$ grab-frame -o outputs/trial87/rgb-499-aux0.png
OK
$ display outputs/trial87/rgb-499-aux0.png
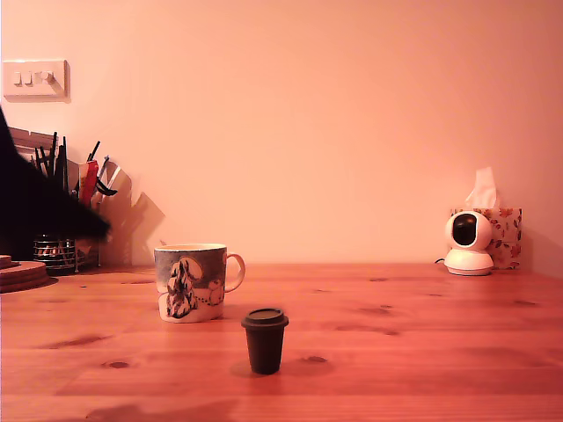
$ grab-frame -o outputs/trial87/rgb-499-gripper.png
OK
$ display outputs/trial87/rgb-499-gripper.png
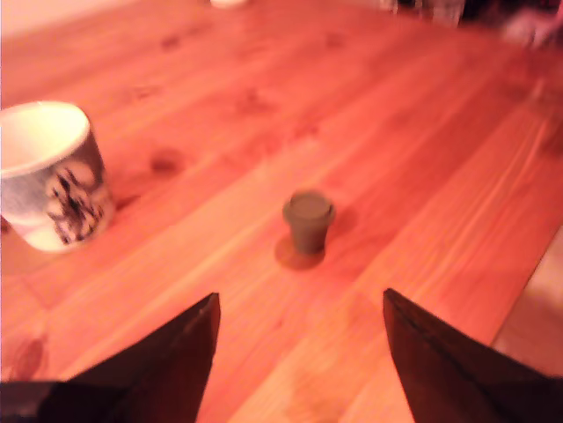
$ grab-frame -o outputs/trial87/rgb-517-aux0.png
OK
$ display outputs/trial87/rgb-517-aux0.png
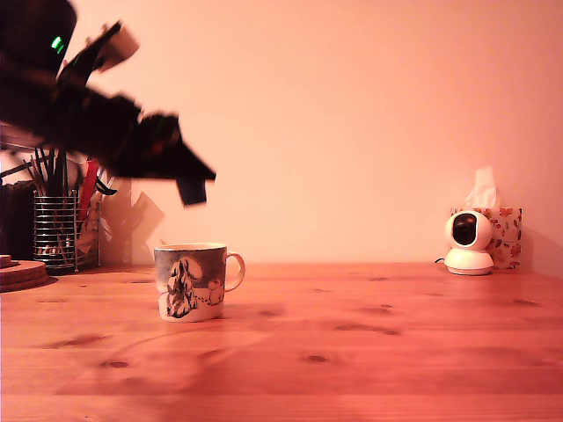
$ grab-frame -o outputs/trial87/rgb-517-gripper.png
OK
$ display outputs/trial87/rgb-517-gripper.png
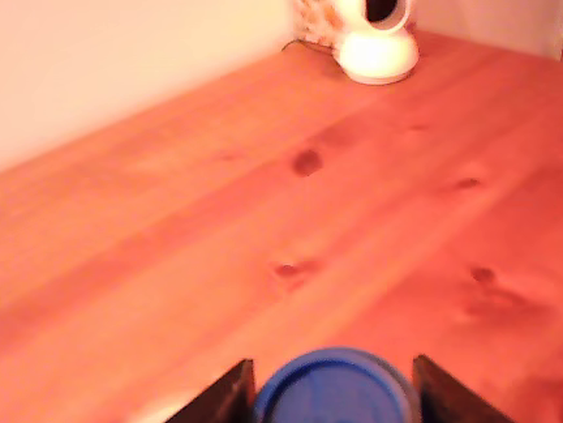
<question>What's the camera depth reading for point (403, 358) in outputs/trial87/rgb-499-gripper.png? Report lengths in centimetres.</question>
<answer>10.8</answer>
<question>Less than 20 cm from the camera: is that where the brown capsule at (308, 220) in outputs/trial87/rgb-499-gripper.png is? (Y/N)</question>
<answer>N.</answer>
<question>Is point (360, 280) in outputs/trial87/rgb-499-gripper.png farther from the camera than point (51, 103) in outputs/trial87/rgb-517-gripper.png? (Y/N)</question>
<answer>N.</answer>
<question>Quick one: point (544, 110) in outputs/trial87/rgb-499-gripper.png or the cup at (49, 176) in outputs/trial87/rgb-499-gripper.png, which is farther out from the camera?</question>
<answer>point (544, 110) in outputs/trial87/rgb-499-gripper.png</answer>
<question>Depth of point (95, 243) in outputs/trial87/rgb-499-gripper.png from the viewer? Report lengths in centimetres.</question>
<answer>30.1</answer>
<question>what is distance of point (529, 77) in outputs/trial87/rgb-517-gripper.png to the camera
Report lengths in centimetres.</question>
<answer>59.7</answer>
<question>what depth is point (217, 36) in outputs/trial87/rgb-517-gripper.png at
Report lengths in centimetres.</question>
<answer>67.4</answer>
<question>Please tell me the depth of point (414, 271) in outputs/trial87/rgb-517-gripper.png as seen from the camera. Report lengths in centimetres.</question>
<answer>38.4</answer>
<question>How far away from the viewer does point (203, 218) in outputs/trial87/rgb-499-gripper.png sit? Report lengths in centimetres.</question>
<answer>31.6</answer>
